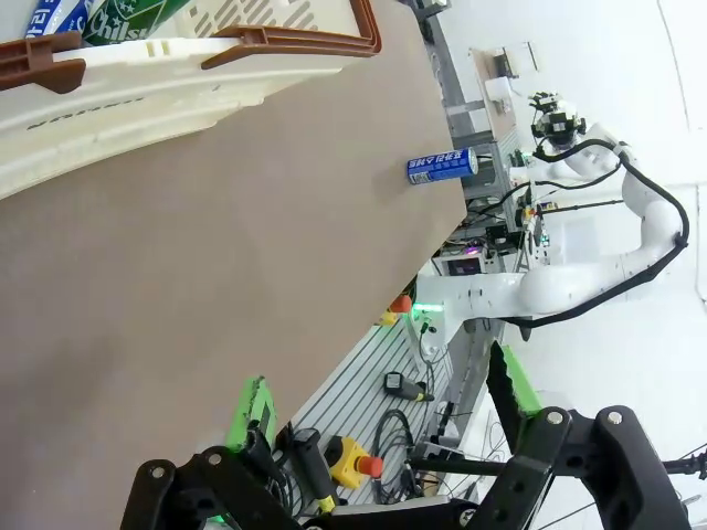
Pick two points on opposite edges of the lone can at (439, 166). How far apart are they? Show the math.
Actual size ≈ 13.3 cm
Edge pixels: (407, 171), (476, 161)
Size in the image = √((476 - 407)² + (171 - 161)²) = 70 px
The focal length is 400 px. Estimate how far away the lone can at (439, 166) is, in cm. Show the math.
Distance = focal length × actual size / size in the image = 400 × 13.3 / 70 = 76.0 cm
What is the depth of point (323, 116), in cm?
54.5
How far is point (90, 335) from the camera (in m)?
0.27
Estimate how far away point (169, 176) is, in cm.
33.7
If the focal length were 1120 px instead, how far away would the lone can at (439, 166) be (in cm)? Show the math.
Distance = focal length × actual size / size in the image = 1120 × 13.3 / 70 = 212.8 cm
